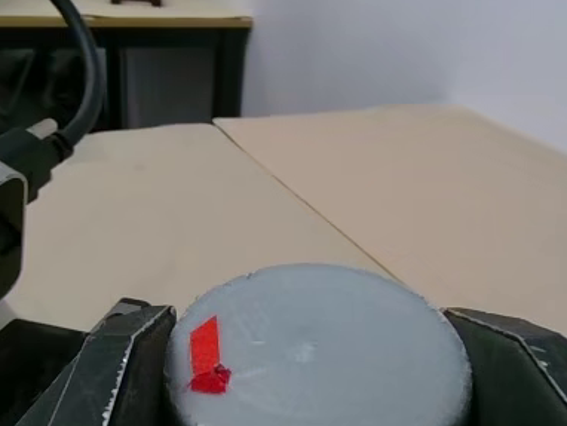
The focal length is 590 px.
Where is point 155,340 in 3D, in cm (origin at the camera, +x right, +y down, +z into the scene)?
(-1.9, 1.9, 8.5)

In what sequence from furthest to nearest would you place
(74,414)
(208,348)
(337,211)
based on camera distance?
1. (337,211)
2. (208,348)
3. (74,414)

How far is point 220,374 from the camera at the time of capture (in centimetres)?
8.2

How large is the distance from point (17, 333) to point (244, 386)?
10.6 centimetres

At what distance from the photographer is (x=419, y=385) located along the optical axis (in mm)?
81

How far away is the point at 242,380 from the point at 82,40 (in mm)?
148

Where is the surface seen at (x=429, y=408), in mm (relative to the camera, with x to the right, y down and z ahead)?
(20, 26, 78)

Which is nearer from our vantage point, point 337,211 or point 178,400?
point 178,400

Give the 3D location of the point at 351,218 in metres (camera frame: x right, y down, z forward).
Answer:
(0.059, 0.006, 0.515)

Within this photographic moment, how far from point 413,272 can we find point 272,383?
1.239 feet

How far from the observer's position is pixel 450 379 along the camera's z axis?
82mm

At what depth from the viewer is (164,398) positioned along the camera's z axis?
0.277 feet

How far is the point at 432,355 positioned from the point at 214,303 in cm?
3.6

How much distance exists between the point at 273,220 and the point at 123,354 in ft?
1.39

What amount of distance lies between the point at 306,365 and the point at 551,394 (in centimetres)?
3.2

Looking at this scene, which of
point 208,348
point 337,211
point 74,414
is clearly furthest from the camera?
point 337,211

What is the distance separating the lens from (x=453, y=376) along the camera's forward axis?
0.08 metres

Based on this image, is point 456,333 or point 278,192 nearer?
point 456,333

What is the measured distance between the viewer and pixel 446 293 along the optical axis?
42.2cm

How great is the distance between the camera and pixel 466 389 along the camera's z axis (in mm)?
82

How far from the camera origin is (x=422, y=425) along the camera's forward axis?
0.07 metres

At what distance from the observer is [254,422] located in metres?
0.07
